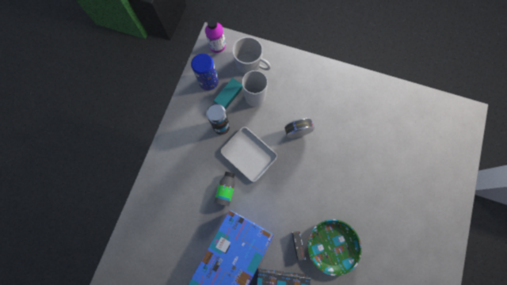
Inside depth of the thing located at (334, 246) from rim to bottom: 3 cm
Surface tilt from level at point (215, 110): 0°
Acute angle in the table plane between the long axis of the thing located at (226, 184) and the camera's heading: 17°
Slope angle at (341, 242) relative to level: 0°
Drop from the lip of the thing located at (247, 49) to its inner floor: 7 cm
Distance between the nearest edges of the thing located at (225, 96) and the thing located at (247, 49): 4 cm
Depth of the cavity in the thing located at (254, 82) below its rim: 11 cm
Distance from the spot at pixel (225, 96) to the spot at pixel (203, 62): 13 cm
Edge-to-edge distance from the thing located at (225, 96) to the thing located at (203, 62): 3 cm
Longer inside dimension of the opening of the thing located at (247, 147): 14 cm
